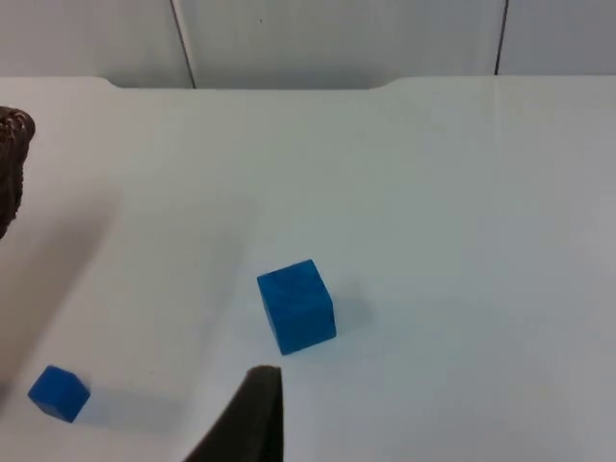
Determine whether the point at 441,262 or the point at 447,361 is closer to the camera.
point at 447,361
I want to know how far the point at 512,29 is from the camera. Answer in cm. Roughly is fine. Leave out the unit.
70
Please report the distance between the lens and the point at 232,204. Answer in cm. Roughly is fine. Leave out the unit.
62
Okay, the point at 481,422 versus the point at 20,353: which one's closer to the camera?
point at 481,422
